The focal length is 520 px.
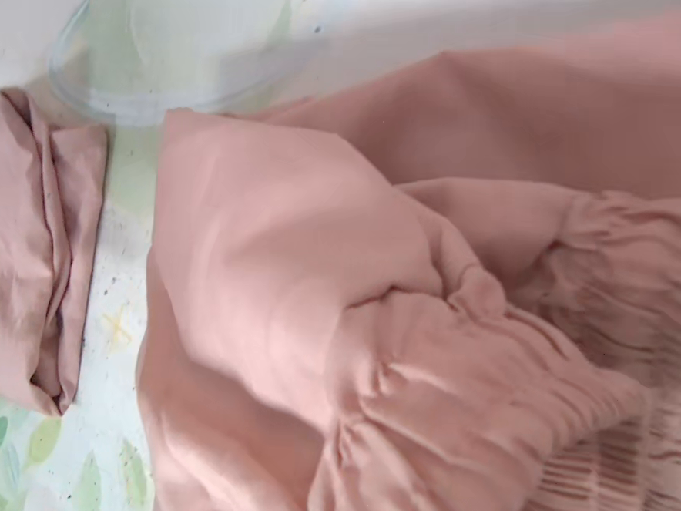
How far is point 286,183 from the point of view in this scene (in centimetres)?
14.9

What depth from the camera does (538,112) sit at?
193 millimetres

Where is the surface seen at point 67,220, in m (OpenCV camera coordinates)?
(-0.193, -0.022, 0.374)

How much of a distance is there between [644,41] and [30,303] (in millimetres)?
381

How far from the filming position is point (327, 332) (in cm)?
11.0

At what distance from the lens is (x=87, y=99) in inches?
15.05

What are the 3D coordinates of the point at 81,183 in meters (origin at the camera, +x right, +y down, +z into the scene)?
(-0.179, -0.046, 0.366)

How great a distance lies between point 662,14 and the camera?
0.18 m

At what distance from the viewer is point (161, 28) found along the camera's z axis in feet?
1.11

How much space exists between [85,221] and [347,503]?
13.33 inches

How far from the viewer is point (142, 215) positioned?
0.34 m

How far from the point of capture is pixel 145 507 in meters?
0.33

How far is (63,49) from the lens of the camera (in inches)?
15.81

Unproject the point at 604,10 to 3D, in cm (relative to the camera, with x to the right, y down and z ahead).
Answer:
(9.8, -8.4, 19.1)
